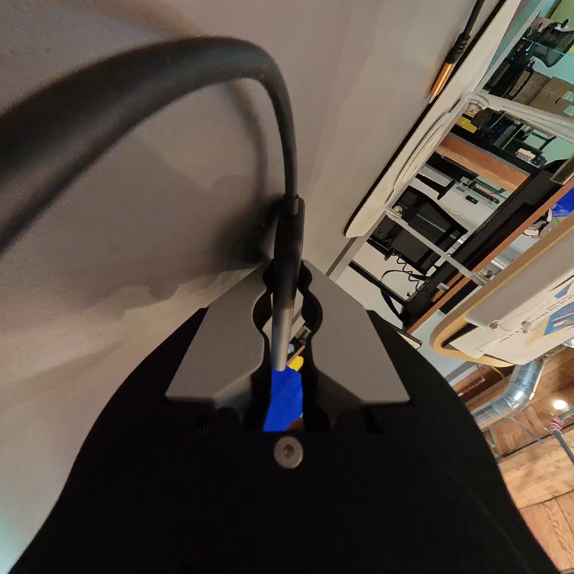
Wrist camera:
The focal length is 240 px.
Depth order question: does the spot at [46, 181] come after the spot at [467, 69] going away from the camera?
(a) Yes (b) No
b
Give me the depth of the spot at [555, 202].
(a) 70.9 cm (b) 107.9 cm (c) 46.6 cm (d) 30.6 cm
b
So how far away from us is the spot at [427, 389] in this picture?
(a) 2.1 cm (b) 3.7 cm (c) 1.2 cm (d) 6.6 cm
d
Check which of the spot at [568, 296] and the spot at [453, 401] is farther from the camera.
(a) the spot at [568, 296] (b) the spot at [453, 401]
a
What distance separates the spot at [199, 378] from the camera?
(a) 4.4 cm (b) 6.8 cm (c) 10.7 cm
b
